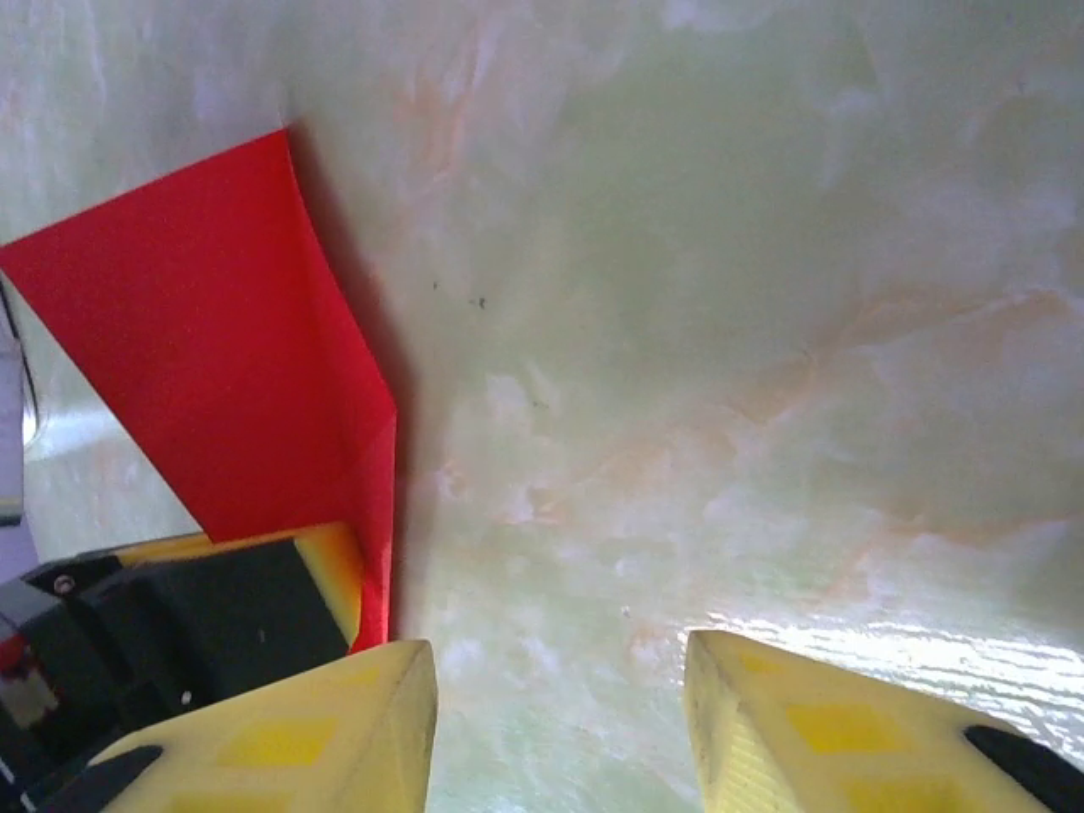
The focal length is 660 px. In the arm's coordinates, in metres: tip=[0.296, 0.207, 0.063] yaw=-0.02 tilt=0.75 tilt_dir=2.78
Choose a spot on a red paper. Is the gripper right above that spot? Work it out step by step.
Red paper: at (190, 295)
Where the gripper would land: (726, 550)
Offset right in the image ≈ -0.141 m
Offset up in the image ≈ 0.051 m
Image right, in the arm's axes = (cos(yaw), sin(yaw)) = (cos(-0.02), sin(-0.02)) = (1.000, -0.020)
Image up, in the arm's axes = (-sin(yaw), cos(yaw)) = (0.020, 1.000)
Move = offset right × image right + offset up × image up = -0.141 × (1.000, -0.020) + 0.051 × (0.020, 1.000) = (-0.140, 0.054) m
Target = tip + move = (0.296, 0.207) + (-0.140, 0.054) = (0.156, 0.261) m
Distance to move = √((-0.140)² + 0.054²) = 0.150 m
Lined up (within 0.02 m)? 0.150 ≥ 0.02, so no
